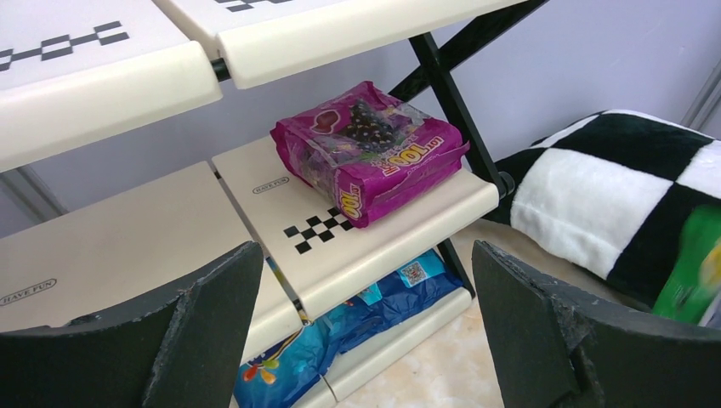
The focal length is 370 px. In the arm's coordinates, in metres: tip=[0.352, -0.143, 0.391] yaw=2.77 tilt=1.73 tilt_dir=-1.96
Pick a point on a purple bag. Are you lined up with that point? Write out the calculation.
Purple bag: at (371, 152)
Where the gripper would land, going straight down: (377, 396)
Error right in the image ≈ 0.002 m
Error up in the image ≈ 0.196 m
Image right, in the arm's axes = (cos(yaw), sin(yaw)) = (cos(2.77), sin(2.77)) = (-0.932, 0.363)
Image up, in the arm's axes = (-sin(yaw), cos(yaw)) = (-0.363, -0.932)
Move = error right × image right + error up × image up = 0.002 × (-0.932, 0.363) + 0.196 × (-0.363, -0.932) = (-0.073, -0.182) m
Target = tip + move = (0.352, -0.143) + (-0.073, -0.182) = (0.279, -0.325) m
Distance to move = √((-0.073)² + (-0.182)²) = 0.196 m
Lined up (within 0.02 m)? 0.196 ≥ 0.02, so no
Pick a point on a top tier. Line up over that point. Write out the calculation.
Top tier: at (276, 37)
Where the gripper would land, going straight down: (377, 396)
Error right in the image ≈ -0.037 m
Error up in the image ≈ 0.073 m
Image right, in the arm's axes = (cos(yaw), sin(yaw)) = (cos(2.77), sin(2.77)) = (-0.932, 0.363)
Image up, in the arm's axes = (-sin(yaw), cos(yaw)) = (-0.363, -0.932)
Move = error right × image right + error up × image up = -0.037 × (-0.932, 0.363) + 0.073 × (-0.363, -0.932) = (0.008, -0.081) m
Target = tip + move = (0.352, -0.143) + (0.008, -0.081) = (0.360, -0.224) m
Distance to move = √(0.008² + (-0.081)²) = 0.081 m
Already lined up (within 0.02 m)? 0.081 ≥ 0.02, so no
